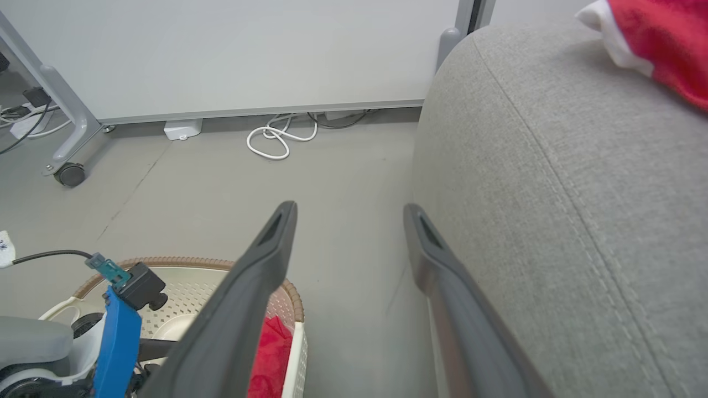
At what distance from the camera does the seat at [553, 166] appear? Tell me briefly.
Looks like 14.9 cm.
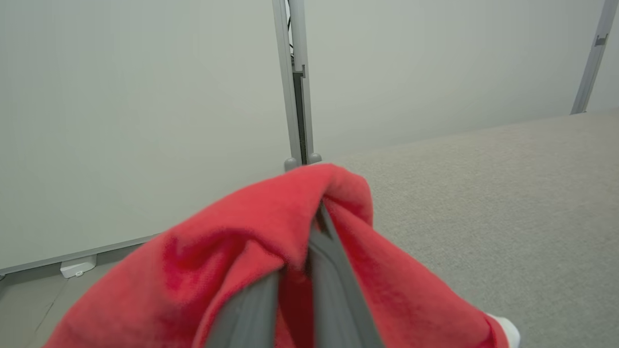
At what distance from the camera does point [134, 152] appear? Tell me briefly.
Looks like 70.7 cm.
